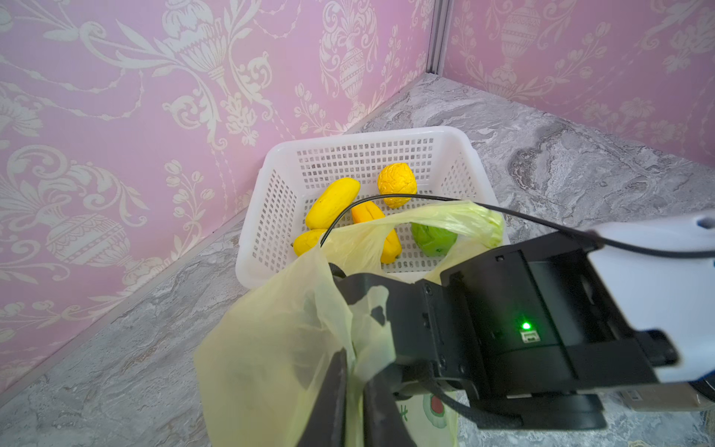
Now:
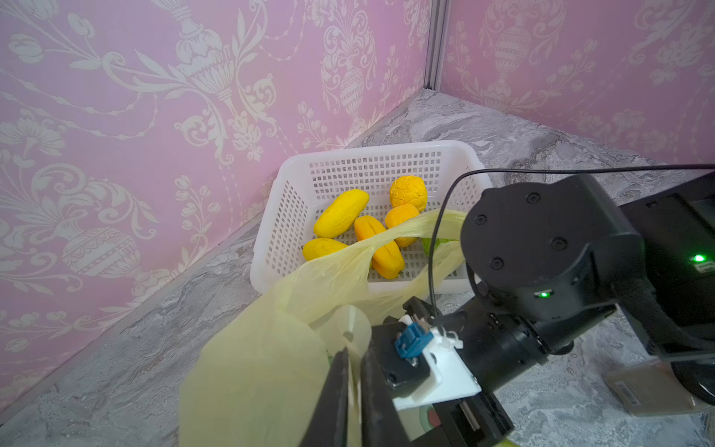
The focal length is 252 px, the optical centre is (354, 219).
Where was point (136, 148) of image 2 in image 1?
[122, 129]
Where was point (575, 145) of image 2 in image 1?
[581, 134]
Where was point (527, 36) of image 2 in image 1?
[536, 18]
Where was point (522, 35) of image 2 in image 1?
[531, 16]
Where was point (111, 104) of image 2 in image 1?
[92, 81]
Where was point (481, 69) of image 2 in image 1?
[486, 53]
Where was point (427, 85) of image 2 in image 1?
[429, 69]
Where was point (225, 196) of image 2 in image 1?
[219, 182]
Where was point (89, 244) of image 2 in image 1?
[75, 231]
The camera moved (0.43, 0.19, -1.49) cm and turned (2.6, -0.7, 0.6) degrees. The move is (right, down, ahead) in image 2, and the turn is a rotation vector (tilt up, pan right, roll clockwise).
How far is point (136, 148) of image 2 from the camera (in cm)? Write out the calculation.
Same point in image 1: (122, 129)
Lens distortion: small
Corrected for the turn = (122, 129) rotated by (-2.6, 0.7, -0.6) degrees = (130, 145)
Parallax in x = 130 − 136 = -6 px, too small to triangulate
Depth by eye ≈ 36.2 cm
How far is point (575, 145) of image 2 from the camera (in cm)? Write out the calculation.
Same point in image 1: (581, 134)
Lens distortion: small
Corrected for the turn = (581, 134) rotated by (-2.6, 0.7, -0.6) degrees = (582, 143)
Parallax in x = 582 − 575 = 7 px, too small to triangulate
Depth by eye ≈ 55.3 cm
